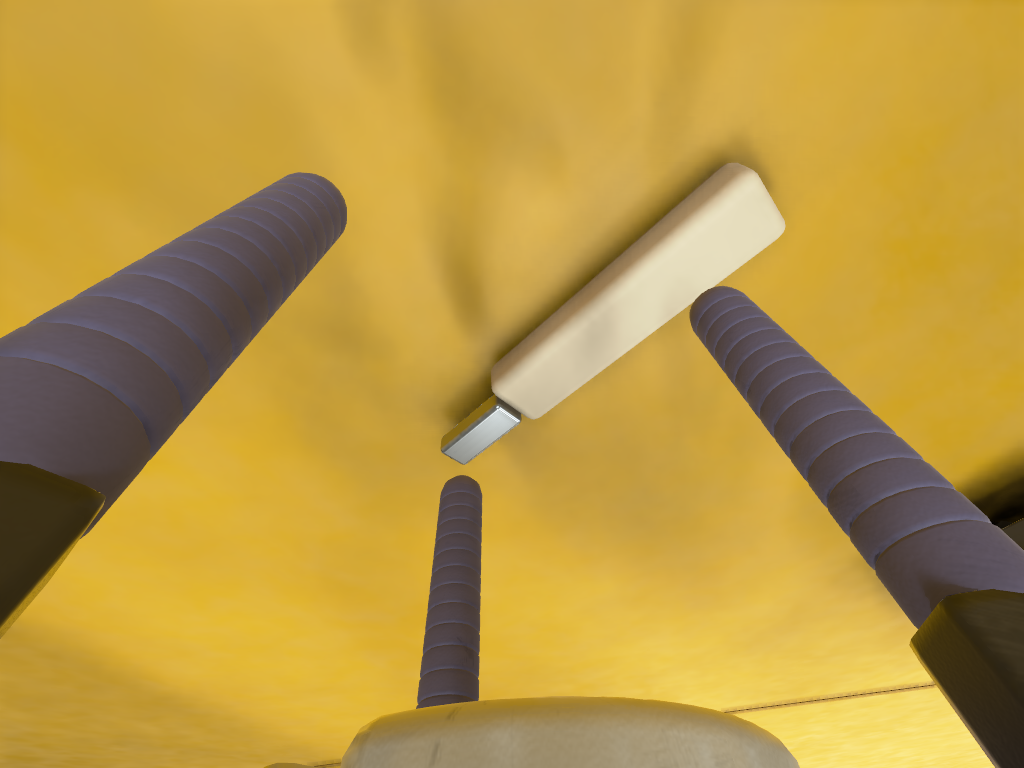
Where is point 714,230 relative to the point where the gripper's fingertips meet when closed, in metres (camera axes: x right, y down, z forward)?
(0.086, -0.052, 0.032)

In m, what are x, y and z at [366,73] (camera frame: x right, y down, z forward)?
(-0.053, -0.113, 0.154)

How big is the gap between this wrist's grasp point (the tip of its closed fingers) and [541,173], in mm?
88

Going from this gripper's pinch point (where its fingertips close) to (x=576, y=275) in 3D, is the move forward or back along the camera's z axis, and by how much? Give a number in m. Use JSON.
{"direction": "forward", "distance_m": 0.067}

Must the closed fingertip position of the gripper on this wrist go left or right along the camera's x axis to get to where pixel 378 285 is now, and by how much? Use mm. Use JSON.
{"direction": "left", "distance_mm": 62}

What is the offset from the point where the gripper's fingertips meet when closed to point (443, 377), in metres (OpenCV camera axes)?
(-0.036, 0.007, 0.101)

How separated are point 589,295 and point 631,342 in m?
0.031

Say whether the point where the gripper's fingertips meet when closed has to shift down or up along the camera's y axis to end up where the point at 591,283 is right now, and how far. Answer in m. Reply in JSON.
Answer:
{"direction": "up", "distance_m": 0.037}

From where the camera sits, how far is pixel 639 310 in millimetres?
194

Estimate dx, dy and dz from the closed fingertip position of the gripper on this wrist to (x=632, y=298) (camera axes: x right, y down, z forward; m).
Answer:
(0.057, -0.027, 0.050)

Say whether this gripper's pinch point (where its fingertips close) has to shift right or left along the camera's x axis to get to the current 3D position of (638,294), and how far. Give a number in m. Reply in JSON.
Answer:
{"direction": "right", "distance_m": 0.059}

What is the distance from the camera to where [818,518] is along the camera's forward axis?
35.6 centimetres

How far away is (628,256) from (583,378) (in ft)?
0.206

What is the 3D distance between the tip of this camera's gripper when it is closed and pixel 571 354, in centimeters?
7.4

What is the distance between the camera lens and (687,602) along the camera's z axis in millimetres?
443

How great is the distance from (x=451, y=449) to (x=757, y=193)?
188 millimetres

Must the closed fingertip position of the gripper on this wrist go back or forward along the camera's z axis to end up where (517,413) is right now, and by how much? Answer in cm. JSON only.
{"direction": "forward", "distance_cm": 9.2}

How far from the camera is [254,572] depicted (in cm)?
35.9

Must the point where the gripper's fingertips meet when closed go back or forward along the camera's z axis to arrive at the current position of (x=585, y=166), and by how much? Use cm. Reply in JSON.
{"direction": "forward", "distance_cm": 3.7}

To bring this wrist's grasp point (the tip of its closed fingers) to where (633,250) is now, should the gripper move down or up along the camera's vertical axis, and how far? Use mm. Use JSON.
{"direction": "up", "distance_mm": 49}
